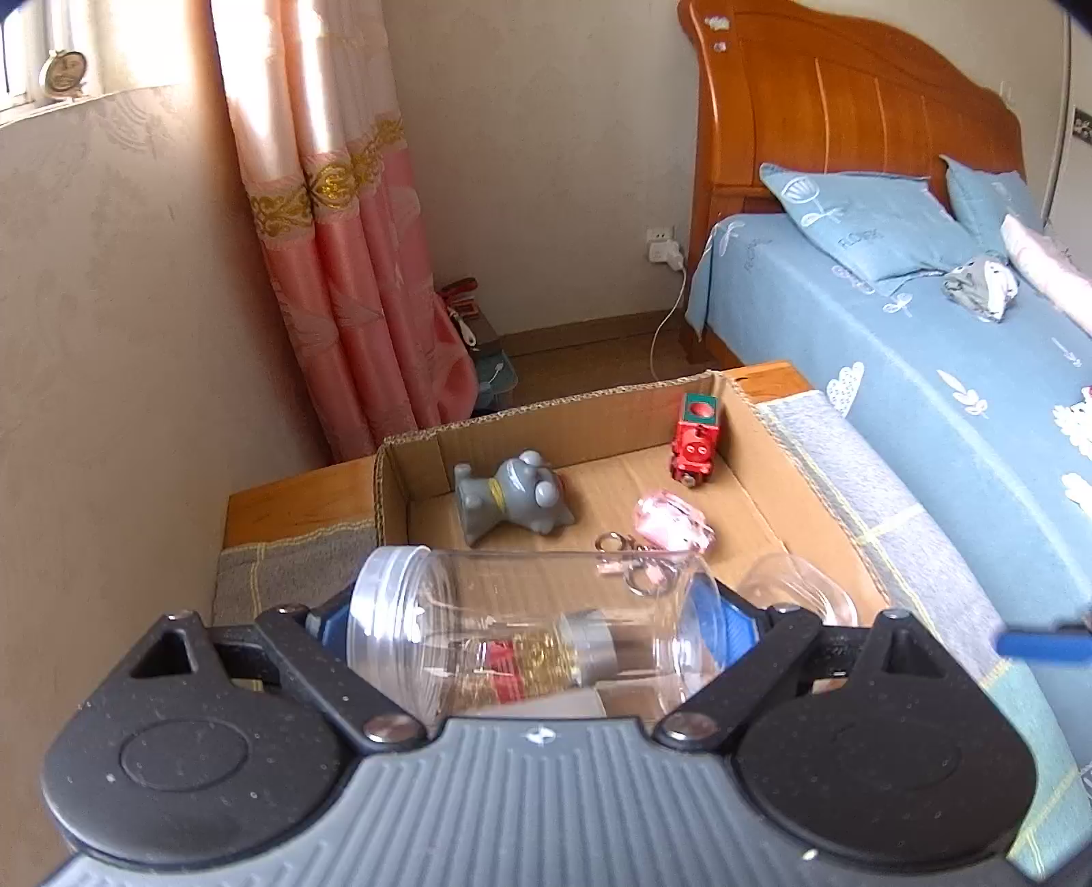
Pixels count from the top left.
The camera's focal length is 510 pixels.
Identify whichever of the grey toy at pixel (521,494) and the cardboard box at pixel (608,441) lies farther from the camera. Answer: cardboard box
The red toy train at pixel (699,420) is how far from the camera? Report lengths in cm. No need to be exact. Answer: 34
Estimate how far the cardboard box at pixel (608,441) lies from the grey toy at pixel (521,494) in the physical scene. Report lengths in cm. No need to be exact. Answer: 9
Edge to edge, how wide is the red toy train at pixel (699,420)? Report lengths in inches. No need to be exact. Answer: 1
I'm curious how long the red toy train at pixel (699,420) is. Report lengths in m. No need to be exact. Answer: 0.07
